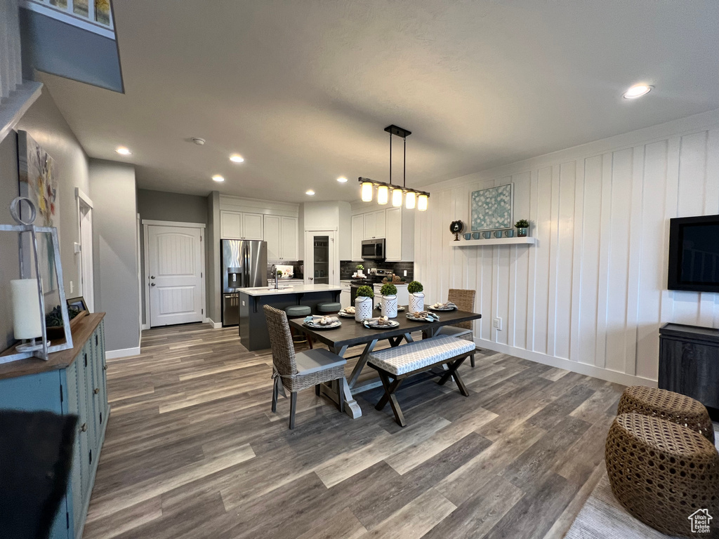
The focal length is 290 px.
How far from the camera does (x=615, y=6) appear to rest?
1.49 meters

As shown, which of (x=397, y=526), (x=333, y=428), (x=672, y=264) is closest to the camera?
(x=397, y=526)

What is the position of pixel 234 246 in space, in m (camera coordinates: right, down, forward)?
(-2.43, -0.45, 5.75)

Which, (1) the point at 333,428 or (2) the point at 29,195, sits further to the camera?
(1) the point at 333,428

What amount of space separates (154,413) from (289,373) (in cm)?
134

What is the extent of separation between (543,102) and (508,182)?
1.72m

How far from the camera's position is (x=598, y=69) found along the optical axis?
196 cm

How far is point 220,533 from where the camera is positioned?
1429mm

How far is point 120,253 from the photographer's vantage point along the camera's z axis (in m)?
3.96

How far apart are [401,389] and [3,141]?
3.30 m

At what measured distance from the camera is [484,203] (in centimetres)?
425

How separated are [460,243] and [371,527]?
3701 millimetres

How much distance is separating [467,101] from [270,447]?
119 inches

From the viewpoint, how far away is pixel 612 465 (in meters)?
1.63

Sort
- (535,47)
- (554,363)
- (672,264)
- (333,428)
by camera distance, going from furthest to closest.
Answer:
(554,363), (672,264), (333,428), (535,47)

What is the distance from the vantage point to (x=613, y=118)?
2.68 metres

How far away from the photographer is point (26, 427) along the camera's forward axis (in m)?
1.15

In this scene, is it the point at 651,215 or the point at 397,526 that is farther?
the point at 651,215

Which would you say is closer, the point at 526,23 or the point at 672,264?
the point at 526,23

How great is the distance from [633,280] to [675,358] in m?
0.82

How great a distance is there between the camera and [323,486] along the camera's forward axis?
172 cm

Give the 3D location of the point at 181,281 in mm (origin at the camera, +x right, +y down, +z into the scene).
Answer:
(-3553, 245, 5879)

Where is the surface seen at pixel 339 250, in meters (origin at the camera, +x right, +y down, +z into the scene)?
(-0.44, -0.41, 6.52)
